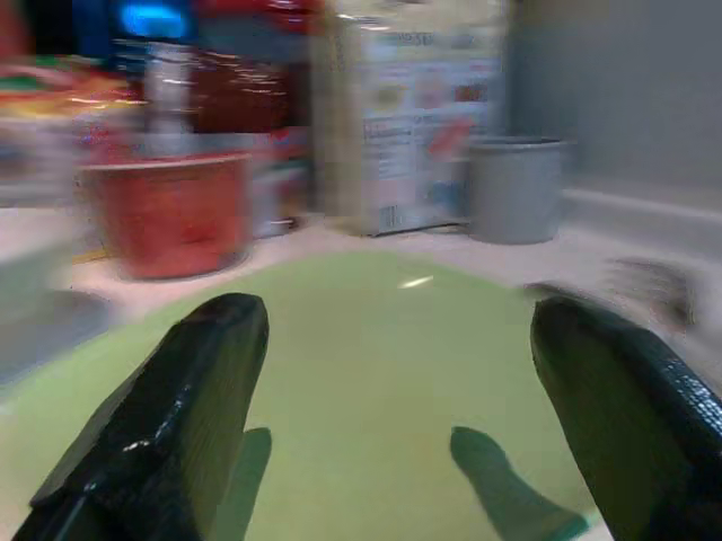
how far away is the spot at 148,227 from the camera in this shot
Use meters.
That's 0.309 meters.
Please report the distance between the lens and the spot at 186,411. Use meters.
Depth: 0.061 meters.
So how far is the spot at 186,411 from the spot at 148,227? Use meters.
It's about 0.283 meters.
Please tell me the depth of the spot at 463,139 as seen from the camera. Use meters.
Depth: 0.405 meters.
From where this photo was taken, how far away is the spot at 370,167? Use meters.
The camera is 0.385 meters from the spot at 370,167.
